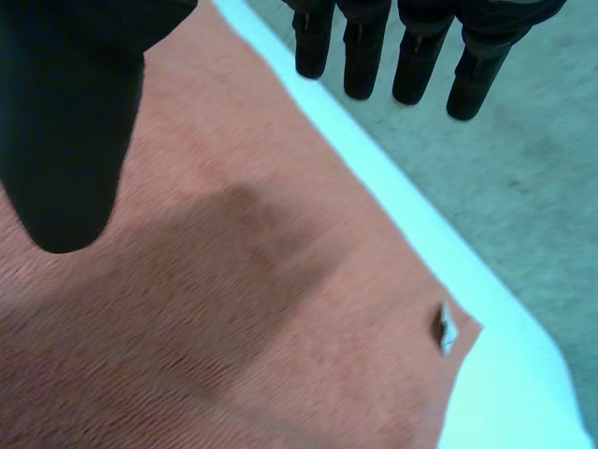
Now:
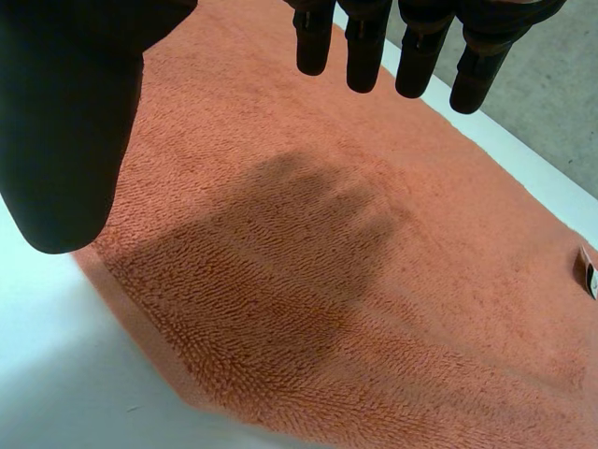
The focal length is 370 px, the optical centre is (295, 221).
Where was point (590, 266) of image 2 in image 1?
[444, 322]
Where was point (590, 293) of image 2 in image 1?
[439, 350]
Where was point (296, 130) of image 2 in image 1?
[152, 143]
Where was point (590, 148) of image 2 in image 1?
[472, 205]
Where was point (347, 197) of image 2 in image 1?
[189, 228]
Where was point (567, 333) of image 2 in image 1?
[407, 395]
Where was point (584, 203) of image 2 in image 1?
[460, 256]
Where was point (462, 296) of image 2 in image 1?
[298, 353]
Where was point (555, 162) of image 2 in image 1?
[443, 213]
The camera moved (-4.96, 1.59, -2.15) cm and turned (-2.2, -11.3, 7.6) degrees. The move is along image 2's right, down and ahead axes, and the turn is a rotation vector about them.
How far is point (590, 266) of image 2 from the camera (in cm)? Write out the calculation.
Same point in image 1: (444, 322)
Lens distortion: small
Without the rotation = (444, 322) rotated by (2.2, 11.3, -7.6) degrees = (548, 290)
Parallax in x = 548 - 590 = -42 px
Pixels from centre = 548 - 295 = 253 px
Depth = (focal length · move right - pixels from centre · move ahead) / parallax = (370 · (-4.96) - 253 · (-2.15)) / (-42) = (-1835.2 - (-543.95)) / (-42) = -1291.25 / (-42) = 30.7 cm
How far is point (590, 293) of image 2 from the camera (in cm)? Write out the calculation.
Same point in image 1: (439, 350)
Lens distortion: small
Without the rotation = (439, 350) rotated by (2.2, 11.3, -7.6) degrees = (546, 320)
Parallax in x = 546 - 590 = -44 px
Pixels from centre = 546 - 295 = 251 px
Depth = (focal length · move right - pixels from centre · move ahead) / parallax = (370 · (-4.96) - 251 · (-2.15)) / (-44) = (-1835.2 - (-539.65)) / (-44) = -1295.55 / (-44) = 29.4 cm
